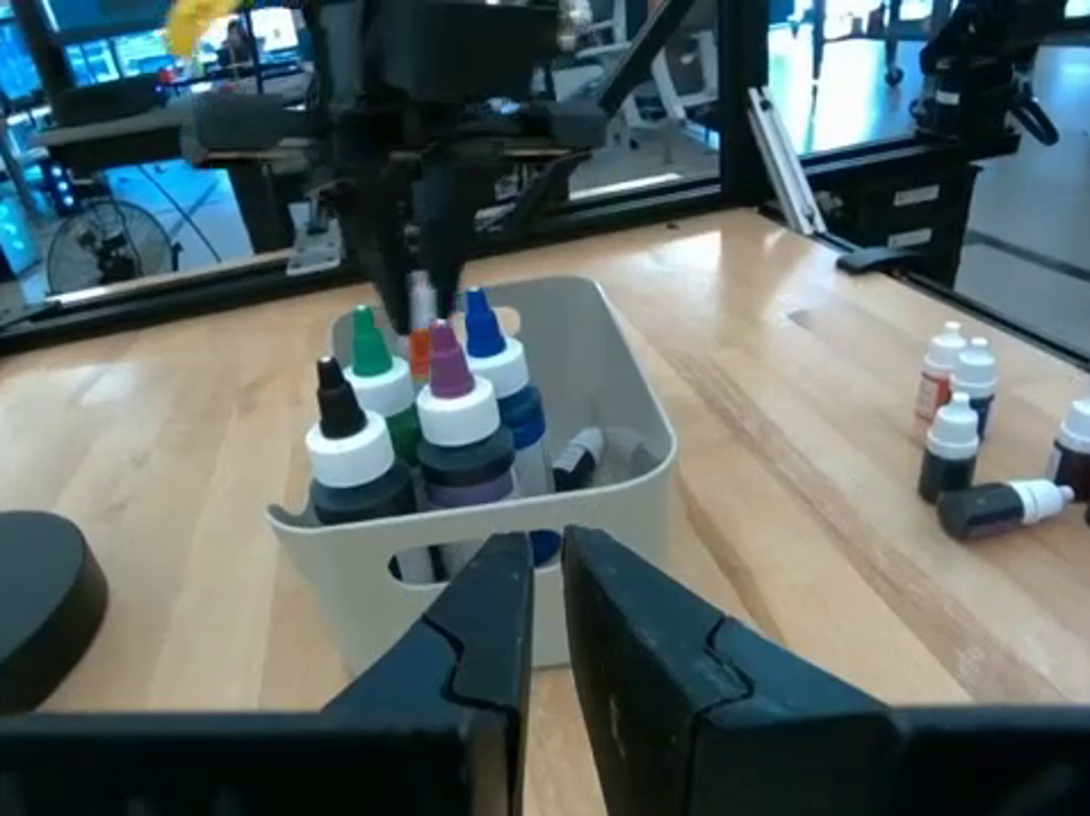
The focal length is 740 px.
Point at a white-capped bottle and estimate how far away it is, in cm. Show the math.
Pixel: (933, 363)
Edge pixels: (924, 420), (953, 322)
Span in the image = sqrt((953 - 924)**2 + (420 - 322)**2) = 102 px
Physical span ~ 4.9 cm
Depth = focal length * physical span / span in the image = 740 * 4.9 / 102 = 35.5 cm
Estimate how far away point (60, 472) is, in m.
0.460
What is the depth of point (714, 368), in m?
0.441
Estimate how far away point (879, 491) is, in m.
0.324
